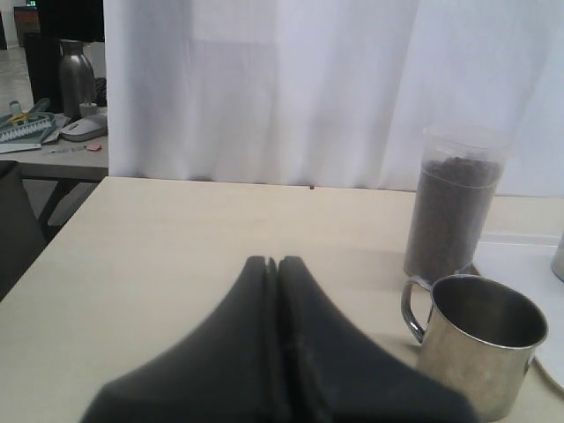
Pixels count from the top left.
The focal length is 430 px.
Q: Which is more close to camera, the point at x=527, y=208 or the point at x=77, y=221?
A: point at x=77, y=221
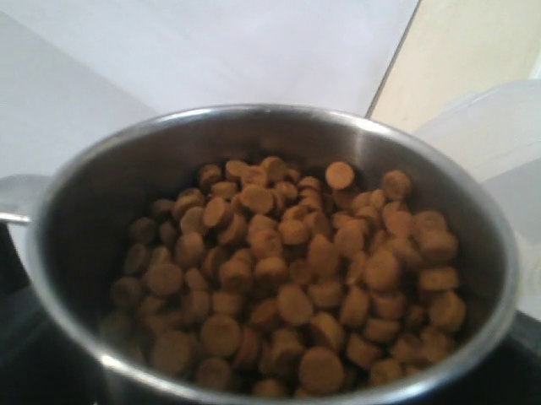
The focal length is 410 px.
Q: Which is more close to camera, the point at x=228, y=102 or the point at x=266, y=150?
A: point at x=266, y=150
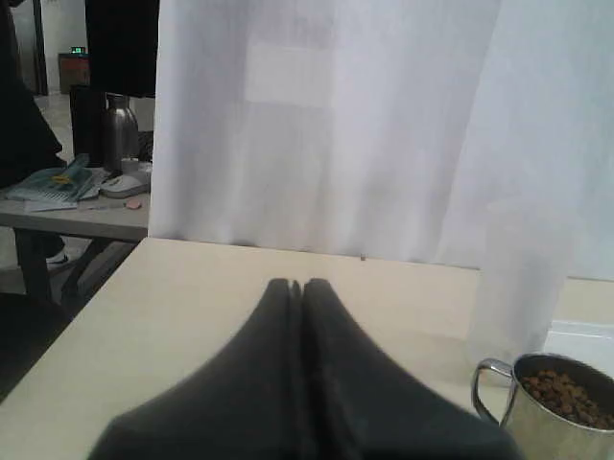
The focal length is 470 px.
Q: Which is more close to camera, the point at x=407, y=444 or the point at x=515, y=59?
A: point at x=407, y=444
